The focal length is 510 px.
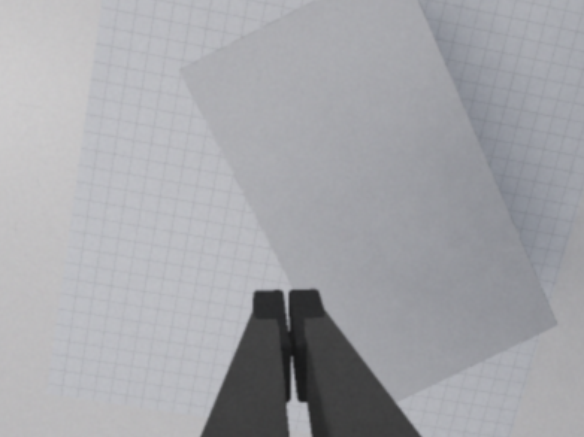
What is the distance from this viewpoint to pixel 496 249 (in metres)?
0.22

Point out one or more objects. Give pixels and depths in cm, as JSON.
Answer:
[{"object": "box", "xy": [374, 181], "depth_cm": 20.5}]

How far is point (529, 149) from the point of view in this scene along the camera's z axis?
11.47 inches

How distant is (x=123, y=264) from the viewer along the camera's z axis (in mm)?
285

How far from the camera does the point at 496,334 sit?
0.23 m

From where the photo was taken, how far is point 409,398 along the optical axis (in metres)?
0.32

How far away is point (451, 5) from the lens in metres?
0.27
